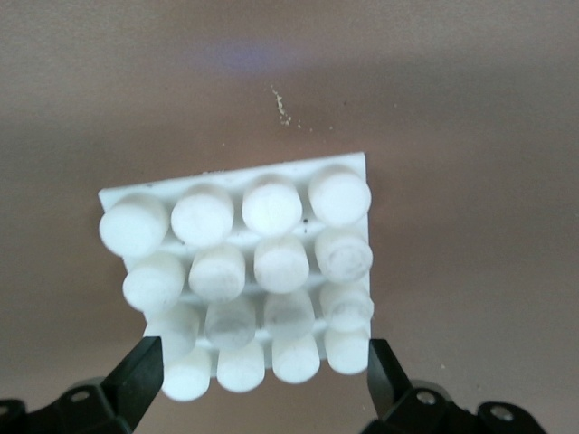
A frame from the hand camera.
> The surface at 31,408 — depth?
21.8 cm.
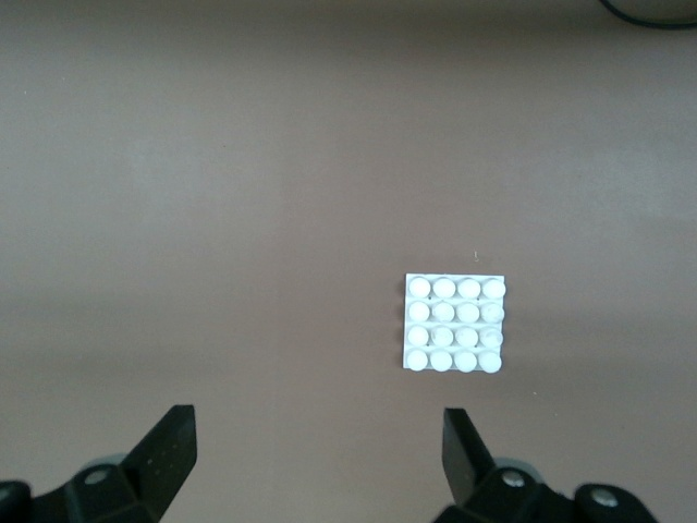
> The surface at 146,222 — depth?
56.8 cm.
